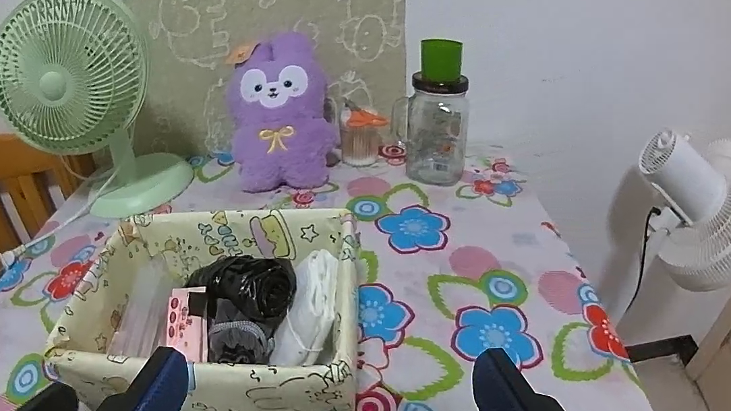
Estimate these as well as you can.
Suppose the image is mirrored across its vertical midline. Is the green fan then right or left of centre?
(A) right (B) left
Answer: (A)
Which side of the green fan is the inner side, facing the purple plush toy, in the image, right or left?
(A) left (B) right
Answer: (B)
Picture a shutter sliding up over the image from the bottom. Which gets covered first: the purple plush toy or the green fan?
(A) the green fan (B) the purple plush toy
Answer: (B)
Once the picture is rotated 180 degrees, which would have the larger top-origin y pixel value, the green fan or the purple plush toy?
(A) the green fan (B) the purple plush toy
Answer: (A)
